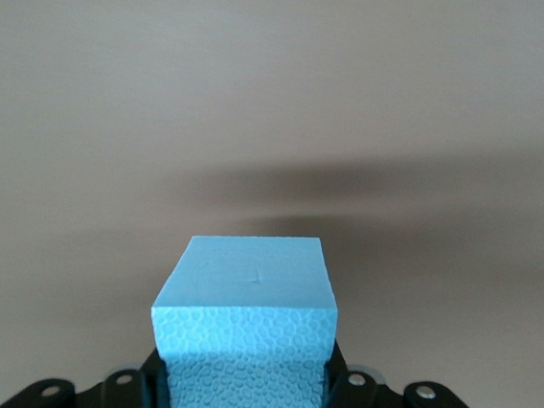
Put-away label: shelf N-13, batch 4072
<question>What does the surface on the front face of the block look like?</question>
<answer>It has a bumpy, pebbled pattern of small rounded cells.</answer>
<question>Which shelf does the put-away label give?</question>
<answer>The label gives shelf N-13.</answer>
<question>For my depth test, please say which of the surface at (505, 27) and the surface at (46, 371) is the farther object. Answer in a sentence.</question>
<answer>The surface at (46, 371) is further away.</answer>
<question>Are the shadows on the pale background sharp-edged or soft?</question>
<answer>The shadows are soft, with blurred edges.</answer>
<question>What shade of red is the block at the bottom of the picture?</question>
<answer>It isn't red; it's light blue.</answer>
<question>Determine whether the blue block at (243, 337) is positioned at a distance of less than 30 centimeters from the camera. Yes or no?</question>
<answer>yes</answer>
